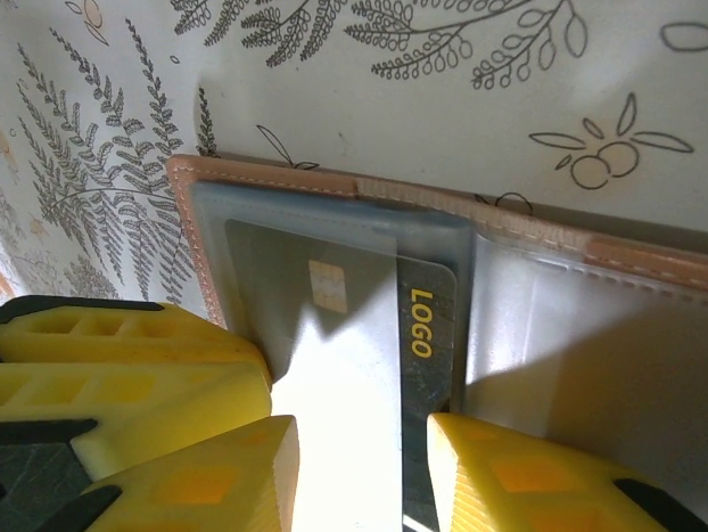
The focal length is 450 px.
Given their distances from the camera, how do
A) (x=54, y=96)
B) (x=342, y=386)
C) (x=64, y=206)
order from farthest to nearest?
(x=64, y=206)
(x=54, y=96)
(x=342, y=386)

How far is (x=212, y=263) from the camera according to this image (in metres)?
0.124

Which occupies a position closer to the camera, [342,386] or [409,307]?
[409,307]

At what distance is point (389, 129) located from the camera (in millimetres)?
80

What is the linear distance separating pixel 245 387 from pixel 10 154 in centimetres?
18.5

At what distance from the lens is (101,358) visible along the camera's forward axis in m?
0.106

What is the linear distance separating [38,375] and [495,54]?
0.337 feet

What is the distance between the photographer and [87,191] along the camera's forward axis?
172 millimetres

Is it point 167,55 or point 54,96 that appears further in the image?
point 54,96

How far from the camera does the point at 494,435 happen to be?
7.7 centimetres

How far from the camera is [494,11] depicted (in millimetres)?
61

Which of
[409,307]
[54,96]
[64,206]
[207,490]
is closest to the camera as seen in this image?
[207,490]

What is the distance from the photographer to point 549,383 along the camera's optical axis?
3.07 inches

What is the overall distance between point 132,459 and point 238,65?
3.18 inches

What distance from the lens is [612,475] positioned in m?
0.063

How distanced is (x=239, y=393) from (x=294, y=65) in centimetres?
7.0

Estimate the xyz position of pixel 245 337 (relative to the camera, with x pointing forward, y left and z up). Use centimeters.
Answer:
(13.0, 3.2, -2.1)

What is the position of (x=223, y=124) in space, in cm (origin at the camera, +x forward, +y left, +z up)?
(10.6, 3.1, 3.4)

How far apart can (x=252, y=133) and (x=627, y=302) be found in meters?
0.082

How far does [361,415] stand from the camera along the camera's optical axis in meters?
0.114

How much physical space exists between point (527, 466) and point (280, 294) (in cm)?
6.6

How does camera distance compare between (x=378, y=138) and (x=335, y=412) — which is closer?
(x=378, y=138)

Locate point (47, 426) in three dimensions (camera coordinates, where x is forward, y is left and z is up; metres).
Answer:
(0.077, 0.053, -0.028)
